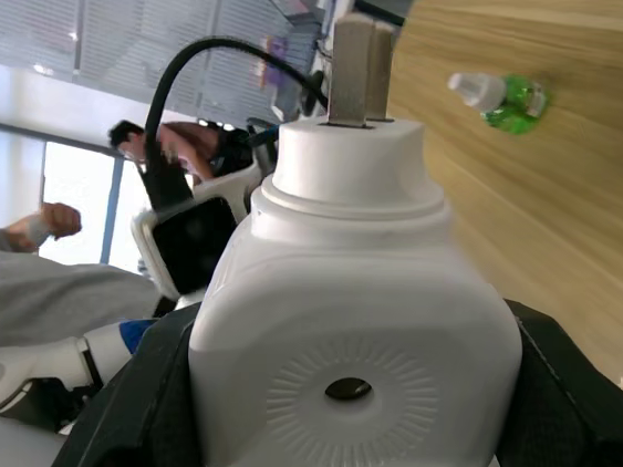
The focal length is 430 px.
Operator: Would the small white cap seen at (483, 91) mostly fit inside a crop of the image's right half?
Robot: yes
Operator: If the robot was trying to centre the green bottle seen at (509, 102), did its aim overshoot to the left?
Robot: yes
